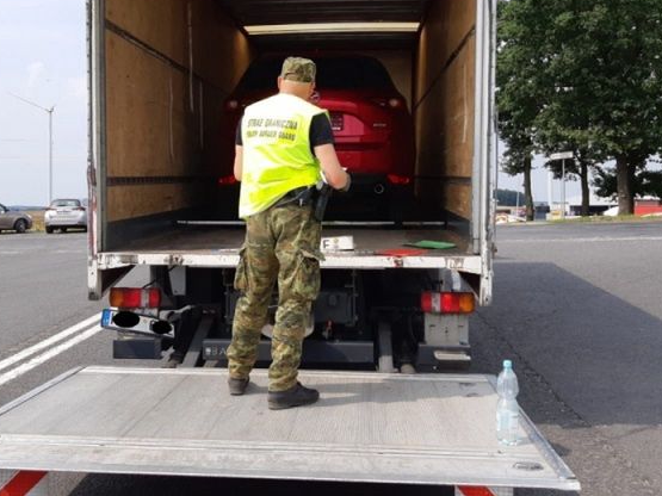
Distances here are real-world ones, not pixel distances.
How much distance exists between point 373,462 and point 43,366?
4.57 meters

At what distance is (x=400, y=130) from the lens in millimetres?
7694

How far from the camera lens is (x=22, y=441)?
3.62 metres

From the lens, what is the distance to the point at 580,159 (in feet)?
148

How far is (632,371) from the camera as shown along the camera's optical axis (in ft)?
23.4

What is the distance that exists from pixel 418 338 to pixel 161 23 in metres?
3.39

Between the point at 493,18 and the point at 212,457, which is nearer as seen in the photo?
the point at 212,457

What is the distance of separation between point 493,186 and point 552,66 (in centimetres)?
3493

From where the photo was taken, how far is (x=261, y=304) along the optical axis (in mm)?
4527

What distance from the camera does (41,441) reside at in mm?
3630

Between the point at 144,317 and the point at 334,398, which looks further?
the point at 144,317

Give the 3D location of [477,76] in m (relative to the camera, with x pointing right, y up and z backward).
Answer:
(0.87, 1.01, -5.07)

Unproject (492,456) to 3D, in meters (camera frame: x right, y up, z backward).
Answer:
(0.64, -0.83, -3.50)

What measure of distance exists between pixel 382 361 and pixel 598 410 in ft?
5.66

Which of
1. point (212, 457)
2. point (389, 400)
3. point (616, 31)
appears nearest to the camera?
point (212, 457)

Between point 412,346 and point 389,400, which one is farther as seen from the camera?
point 412,346

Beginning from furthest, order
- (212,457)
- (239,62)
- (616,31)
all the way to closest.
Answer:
(616,31), (239,62), (212,457)

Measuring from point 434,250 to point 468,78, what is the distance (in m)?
1.42

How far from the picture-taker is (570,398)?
20.6 feet

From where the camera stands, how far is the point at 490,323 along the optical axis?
941 cm

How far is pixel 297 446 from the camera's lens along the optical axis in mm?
3616

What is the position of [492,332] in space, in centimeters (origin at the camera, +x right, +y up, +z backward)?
(164, -86, -892)

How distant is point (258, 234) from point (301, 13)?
241 inches
